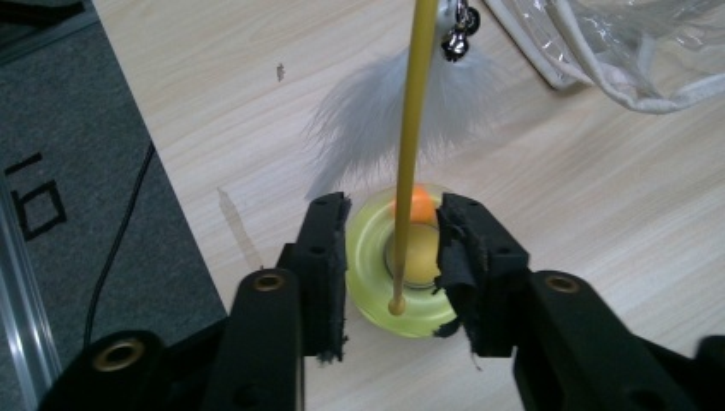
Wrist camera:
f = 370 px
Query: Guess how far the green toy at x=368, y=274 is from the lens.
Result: Approximately 213 mm.
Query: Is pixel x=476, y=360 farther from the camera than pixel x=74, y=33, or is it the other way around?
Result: Pixel x=74, y=33.
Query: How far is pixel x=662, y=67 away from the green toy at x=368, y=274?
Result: Approximately 279 mm.
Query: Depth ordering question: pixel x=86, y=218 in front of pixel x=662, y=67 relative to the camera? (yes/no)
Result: No.
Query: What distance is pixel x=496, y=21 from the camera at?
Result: Approximately 295 mm.
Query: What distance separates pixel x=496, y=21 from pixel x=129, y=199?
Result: Approximately 952 mm.
